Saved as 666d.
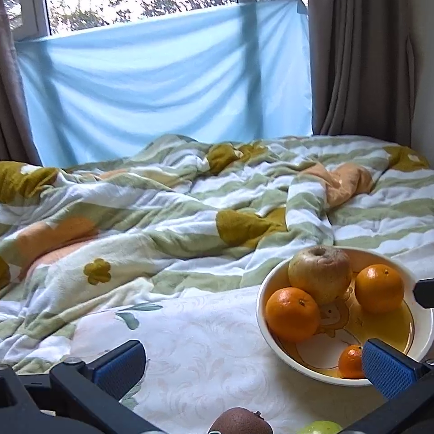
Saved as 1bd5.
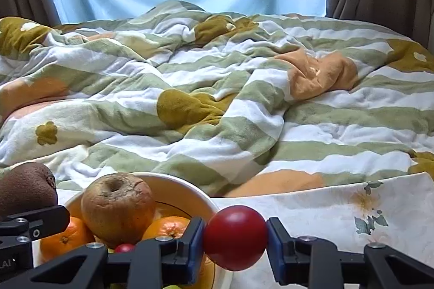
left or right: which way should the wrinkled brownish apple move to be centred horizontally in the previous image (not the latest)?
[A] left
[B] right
A

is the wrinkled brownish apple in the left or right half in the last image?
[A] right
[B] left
B

